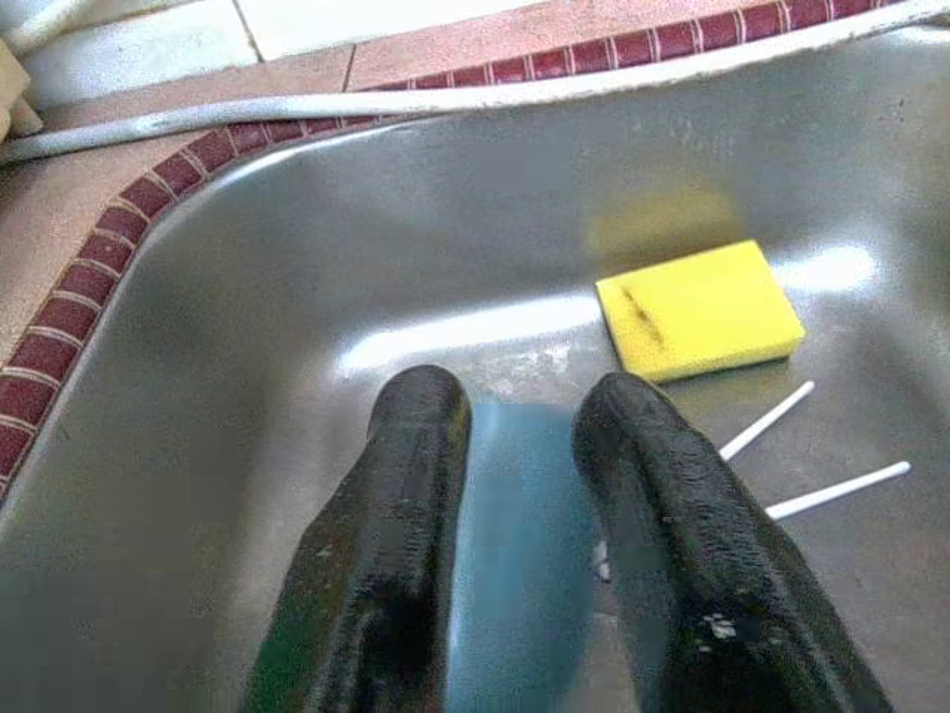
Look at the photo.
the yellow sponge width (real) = 0.067 m
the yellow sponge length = 0.095 m
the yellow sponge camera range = 0.326 m
